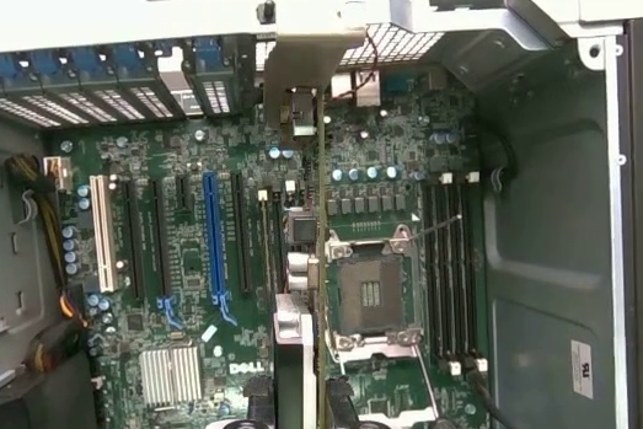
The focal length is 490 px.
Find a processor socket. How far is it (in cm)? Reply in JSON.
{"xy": [368, 294], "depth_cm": 37.0}
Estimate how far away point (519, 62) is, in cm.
25.4
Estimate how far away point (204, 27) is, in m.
0.21
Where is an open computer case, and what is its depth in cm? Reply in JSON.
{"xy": [547, 251], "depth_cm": 29.6}
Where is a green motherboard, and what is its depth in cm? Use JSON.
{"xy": [186, 251], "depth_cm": 36.6}
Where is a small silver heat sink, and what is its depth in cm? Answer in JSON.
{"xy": [170, 375], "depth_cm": 36.7}
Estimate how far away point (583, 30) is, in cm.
22.0
